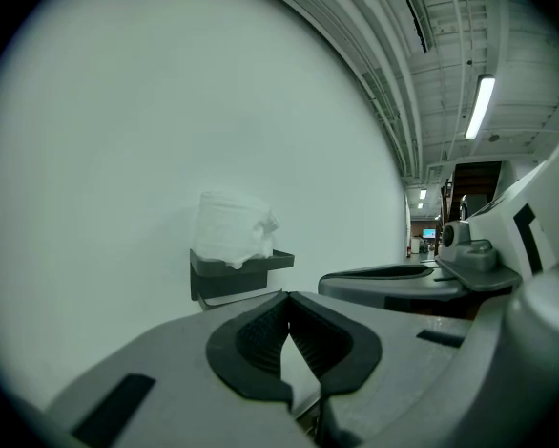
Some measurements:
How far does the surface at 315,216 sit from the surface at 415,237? That's roughly 747.5 cm.
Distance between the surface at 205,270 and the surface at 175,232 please The distance is about 11.0 cm.
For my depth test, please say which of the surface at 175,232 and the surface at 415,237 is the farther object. The surface at 415,237 is further away.
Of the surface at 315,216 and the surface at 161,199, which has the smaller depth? The surface at 161,199, by the look of it.
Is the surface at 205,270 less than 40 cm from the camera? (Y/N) Y
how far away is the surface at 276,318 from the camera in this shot Roughly 8.4 cm.
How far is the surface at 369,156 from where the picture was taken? The depth is 95.4 cm.
